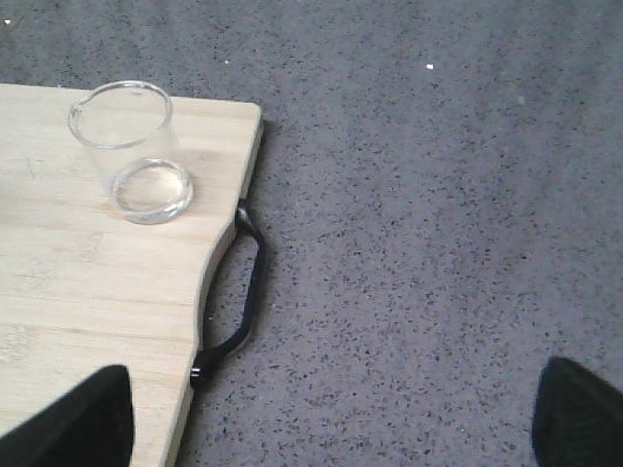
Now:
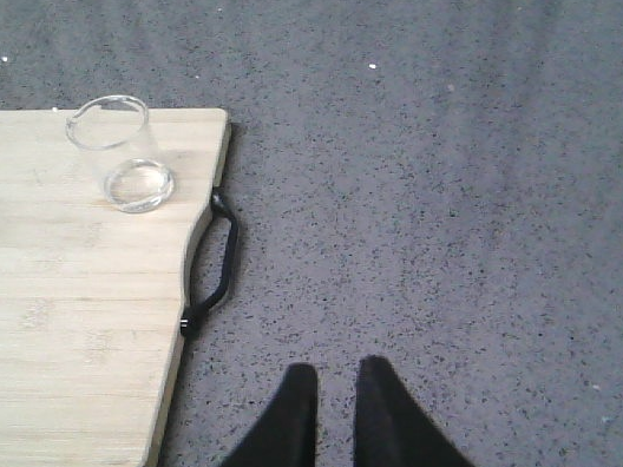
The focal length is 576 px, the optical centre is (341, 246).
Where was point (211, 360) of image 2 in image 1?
[225, 420]
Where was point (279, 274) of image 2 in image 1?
[312, 314]
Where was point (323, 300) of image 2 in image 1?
[366, 353]
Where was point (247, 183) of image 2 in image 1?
[278, 195]
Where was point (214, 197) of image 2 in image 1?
[240, 211]
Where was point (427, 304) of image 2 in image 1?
[494, 371]
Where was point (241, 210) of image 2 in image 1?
[270, 228]
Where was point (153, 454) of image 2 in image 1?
out of view
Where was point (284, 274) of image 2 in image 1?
[319, 314]
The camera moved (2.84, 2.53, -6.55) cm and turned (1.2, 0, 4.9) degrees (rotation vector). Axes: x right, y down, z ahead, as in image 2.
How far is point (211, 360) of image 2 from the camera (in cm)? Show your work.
Match in image 1: (225, 420)
Lens distortion: small
Without the rotation = (225, 420) rotated by (-1.2, 0, -4.9) degrees = (240, 443)
Shift in y = 443 − 360 = 83 px
Pixels from centre = 443 − 246 = 197 px
Depth = (focal length × move down − pixels from centre × move ahead) / shift = (576 × 2.53 − 197 × (-6.55)) / 83 = (1457.28 − (-1290.35)) / 83 = 2747.63 / 83 = 33.1 cm
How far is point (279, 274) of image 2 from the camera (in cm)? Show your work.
Match in image 1: (312, 314)
Lens distortion: small
Without the rotation = (312, 314) rotated by (-1.2, 0, -4.9) degrees = (318, 328)
Shift in y = 328 − 274 = 54 px
Pixels from centre = 328 − 246 = 82 px
Depth = (focal length × move down − pixels from centre × move ahead) / shift = (576 × 2.53 − 82 × (-6.55)) / 54 = (1457.28 − (-537.1)) / 54 = 1994.38 / 54 = 36.9 cm
